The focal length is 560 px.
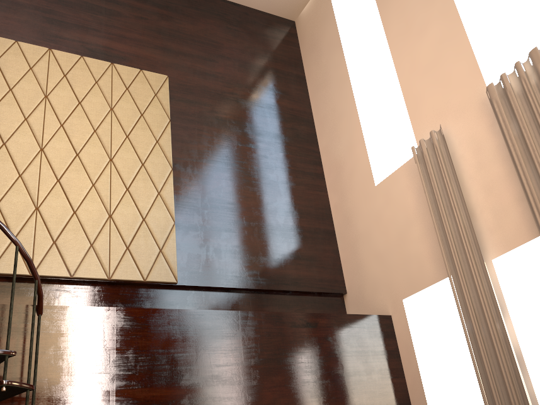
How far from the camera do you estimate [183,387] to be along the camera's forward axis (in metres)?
3.99

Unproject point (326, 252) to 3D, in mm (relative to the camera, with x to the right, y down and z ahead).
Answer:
(605, 538, 5965)

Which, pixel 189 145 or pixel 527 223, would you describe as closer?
pixel 527 223

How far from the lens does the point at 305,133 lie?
6.66 m

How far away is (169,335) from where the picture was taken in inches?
162

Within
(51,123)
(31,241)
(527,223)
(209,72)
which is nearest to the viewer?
(527,223)

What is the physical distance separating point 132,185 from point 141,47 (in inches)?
69.4

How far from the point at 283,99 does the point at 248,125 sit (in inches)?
28.5

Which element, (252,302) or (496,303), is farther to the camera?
(252,302)

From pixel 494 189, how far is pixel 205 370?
102 inches

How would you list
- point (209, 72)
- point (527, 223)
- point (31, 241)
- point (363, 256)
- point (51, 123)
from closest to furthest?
point (527, 223)
point (31, 241)
point (51, 123)
point (363, 256)
point (209, 72)

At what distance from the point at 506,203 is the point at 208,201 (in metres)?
2.75

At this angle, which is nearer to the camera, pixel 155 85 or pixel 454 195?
pixel 454 195

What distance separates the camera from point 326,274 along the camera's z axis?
5828 mm

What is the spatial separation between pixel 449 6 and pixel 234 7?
3.06m

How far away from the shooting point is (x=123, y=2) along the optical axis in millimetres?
6252

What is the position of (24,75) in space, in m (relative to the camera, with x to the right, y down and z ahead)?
(-2.29, -1.19, 5.21)

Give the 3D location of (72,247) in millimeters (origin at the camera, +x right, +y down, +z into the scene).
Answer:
(-1643, 376, 4653)

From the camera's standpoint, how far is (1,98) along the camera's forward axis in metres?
4.99

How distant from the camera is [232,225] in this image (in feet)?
18.2

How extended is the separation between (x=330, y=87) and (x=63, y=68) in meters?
2.97

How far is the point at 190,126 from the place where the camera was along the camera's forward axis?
5880 mm

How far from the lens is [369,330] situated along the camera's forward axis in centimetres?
500
